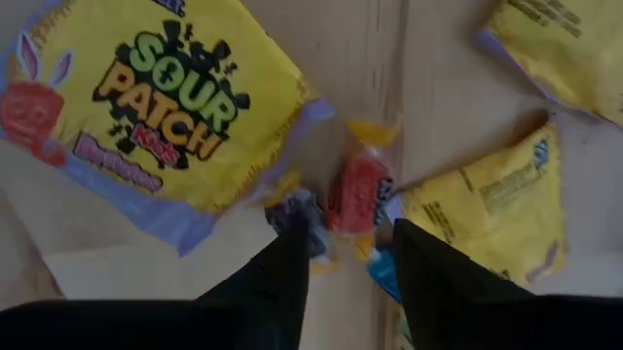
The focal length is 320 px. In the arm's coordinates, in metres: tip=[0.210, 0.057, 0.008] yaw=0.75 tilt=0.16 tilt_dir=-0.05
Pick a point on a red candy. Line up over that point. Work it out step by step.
Red candy: pixel (355, 191)
Spot straight below the gripper: (340, 218)
Error right in the image ≈ 0.005 m
Error up in the image ≈ 0.011 m
Image right, in the arm's axes = (cos(yaw), sin(yaw)) = (cos(0.75), sin(0.75)) = (0.732, 0.682)
Image up, in the arm's axes = (-sin(yaw), cos(yaw)) = (-0.682, 0.732)
Move = error right · image right + error up · image up = 0.005 · (0.732, 0.682) + 0.011 · (-0.682, 0.732) = (-0.004, 0.011) m
Target = tip + move = (0.210, 0.057) + (-0.004, 0.011) = (0.206, 0.068) m
Length of the move = √((-0.004)² + 0.011²) = 0.012 m
Lined up to begin with (within 0.02 m)? 0.012 < 0.02, so yes
